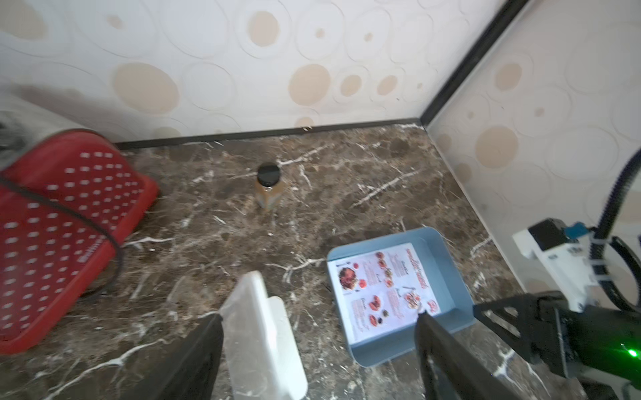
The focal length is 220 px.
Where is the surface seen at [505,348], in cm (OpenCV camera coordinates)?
(38.1, 28.4, 45.4)

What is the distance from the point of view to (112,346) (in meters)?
0.33

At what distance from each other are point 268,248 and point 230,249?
7.1 cm

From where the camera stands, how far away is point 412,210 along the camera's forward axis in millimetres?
558

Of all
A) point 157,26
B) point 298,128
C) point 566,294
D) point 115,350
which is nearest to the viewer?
point 566,294

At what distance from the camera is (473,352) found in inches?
17.20

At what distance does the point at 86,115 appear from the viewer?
434mm

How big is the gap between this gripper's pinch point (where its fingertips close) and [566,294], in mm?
303

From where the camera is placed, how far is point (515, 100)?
21.19 inches

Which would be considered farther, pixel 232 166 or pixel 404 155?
pixel 404 155

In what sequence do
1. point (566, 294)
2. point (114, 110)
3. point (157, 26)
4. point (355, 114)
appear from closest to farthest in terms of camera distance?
point (566, 294)
point (157, 26)
point (114, 110)
point (355, 114)

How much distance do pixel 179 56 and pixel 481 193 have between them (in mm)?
797

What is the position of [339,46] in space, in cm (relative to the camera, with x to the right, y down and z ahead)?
(4.6, -30.9, 48.3)

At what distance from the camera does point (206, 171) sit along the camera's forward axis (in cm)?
48.9

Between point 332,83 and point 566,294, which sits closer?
point 566,294

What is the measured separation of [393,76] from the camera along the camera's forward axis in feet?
1.95

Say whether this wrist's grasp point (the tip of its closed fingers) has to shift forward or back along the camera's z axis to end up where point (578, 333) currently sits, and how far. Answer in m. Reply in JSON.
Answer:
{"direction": "forward", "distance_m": 0.127}

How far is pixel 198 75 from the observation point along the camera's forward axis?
1.453 feet

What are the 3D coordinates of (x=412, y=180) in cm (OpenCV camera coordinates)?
(25.4, -4.7, 60.4)

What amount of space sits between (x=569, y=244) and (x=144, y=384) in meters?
0.38

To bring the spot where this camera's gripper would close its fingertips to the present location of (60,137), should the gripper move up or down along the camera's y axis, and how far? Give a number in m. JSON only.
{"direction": "up", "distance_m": 0.119}

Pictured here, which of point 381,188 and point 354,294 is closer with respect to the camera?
point 354,294

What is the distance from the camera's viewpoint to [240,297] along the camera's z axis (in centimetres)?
24.2

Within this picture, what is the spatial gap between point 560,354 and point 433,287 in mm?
261

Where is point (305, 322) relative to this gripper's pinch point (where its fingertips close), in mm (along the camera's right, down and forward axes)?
(-22, 154, 303)

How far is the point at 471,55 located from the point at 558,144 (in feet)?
0.95

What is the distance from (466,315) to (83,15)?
0.79 m
